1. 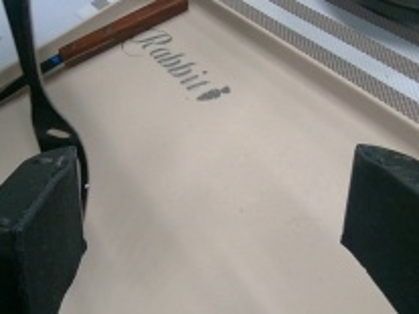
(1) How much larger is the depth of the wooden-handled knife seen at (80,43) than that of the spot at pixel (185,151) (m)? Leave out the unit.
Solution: 0.066
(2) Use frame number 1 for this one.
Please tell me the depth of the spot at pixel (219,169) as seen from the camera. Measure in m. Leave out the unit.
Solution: 0.229
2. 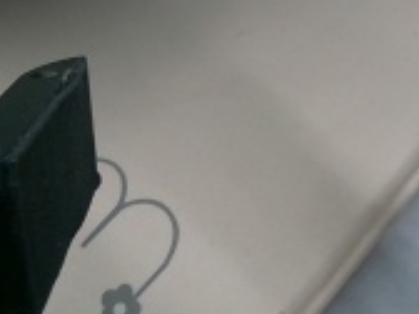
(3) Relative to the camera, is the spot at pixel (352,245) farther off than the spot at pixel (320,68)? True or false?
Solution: false
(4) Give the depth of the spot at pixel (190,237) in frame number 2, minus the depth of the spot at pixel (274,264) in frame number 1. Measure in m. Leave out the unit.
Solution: -0.042
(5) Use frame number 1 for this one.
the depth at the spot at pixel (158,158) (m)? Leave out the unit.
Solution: 0.242
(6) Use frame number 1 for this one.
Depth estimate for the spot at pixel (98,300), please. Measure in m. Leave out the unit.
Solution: 0.196
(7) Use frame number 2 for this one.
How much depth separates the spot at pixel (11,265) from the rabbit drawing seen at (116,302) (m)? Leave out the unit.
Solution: 0.072
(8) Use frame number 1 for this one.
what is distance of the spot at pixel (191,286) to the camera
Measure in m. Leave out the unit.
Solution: 0.191
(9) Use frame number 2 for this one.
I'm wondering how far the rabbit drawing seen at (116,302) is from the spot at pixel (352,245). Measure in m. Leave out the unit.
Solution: 0.063
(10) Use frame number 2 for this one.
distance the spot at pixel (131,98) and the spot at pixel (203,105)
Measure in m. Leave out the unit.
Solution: 0.025
